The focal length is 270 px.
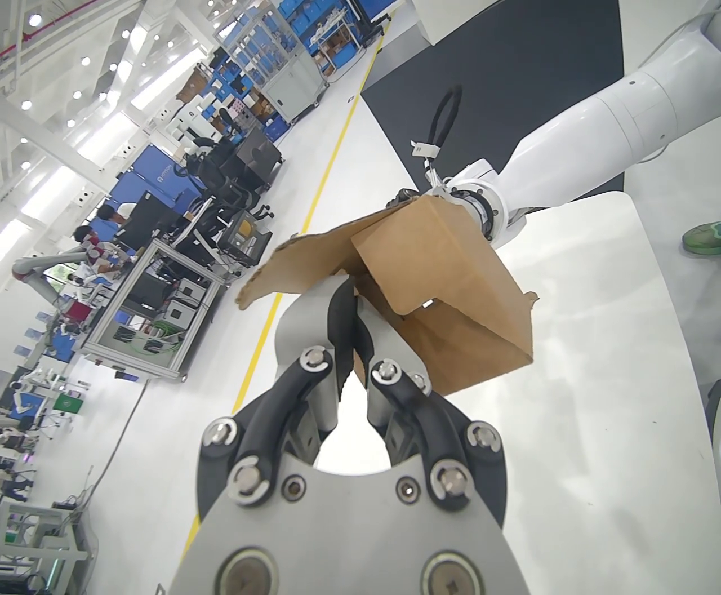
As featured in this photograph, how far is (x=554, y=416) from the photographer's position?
36.9 centimetres

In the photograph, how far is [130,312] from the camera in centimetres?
288.6

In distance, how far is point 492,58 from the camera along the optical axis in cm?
73.1

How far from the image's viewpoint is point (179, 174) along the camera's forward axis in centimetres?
355.3

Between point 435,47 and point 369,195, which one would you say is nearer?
point 435,47

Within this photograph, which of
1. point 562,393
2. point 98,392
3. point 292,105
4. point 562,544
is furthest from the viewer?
point 292,105

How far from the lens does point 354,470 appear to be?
51.6 centimetres

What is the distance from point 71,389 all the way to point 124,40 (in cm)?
815.4

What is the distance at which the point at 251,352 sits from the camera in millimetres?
2184

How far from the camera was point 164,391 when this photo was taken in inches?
113.66

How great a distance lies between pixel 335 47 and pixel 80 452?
350.56 inches

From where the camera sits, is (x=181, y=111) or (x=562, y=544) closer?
(x=562, y=544)

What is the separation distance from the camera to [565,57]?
0.68 m

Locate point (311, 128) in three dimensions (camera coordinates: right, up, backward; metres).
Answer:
(-0.680, 2.949, -4.532)

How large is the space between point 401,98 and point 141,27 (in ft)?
29.37

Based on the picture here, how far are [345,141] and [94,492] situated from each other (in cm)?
513.6

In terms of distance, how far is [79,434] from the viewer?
4.25 m

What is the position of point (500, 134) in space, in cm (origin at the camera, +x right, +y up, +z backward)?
(51.8, 57.7, -90.5)

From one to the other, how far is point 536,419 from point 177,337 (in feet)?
10.42

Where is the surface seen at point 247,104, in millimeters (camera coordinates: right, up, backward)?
(-2777, 5242, -6949)

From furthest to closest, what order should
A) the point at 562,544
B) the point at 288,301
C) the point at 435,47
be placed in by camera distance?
the point at 288,301, the point at 435,47, the point at 562,544

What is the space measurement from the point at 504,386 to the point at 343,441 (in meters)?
0.33
